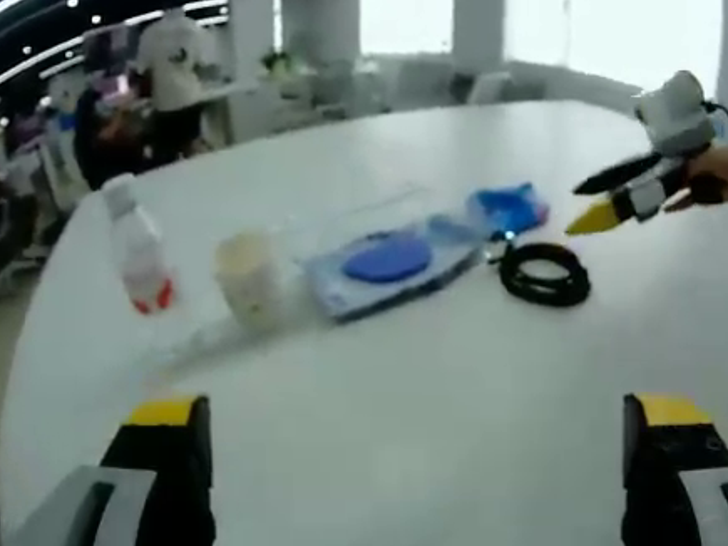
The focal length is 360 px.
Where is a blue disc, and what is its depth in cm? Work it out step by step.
Pixel: (389, 262)
Edge pixels: (341, 267), (428, 249)
Span in pixels = sqrt((428 - 341)^2 + (267 - 249)^2) = 89 px
Real span ≈ 10.3 cm
Distance = focal length * real span / span in pixels = 360 * 10.3 / 89 = 41.7 cm
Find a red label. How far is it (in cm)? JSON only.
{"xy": [163, 295], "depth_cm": 23.8}
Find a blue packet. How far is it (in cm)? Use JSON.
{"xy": [509, 208], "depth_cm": 50.3}
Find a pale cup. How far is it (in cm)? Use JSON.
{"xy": [246, 277], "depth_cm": 27.1}
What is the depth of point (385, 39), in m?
3.543
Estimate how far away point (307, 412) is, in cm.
24.4
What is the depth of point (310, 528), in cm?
16.5
